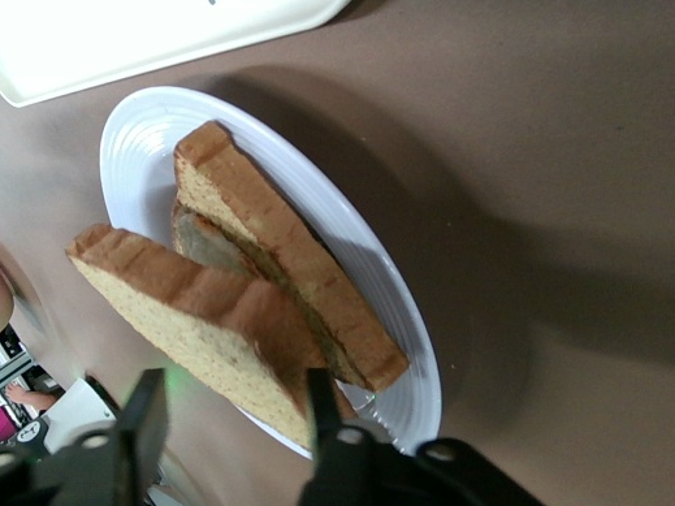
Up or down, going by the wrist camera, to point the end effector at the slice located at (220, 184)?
up

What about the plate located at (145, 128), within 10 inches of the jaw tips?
yes

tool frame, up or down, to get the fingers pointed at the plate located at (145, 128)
up

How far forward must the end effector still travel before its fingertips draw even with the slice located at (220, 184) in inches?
1.0

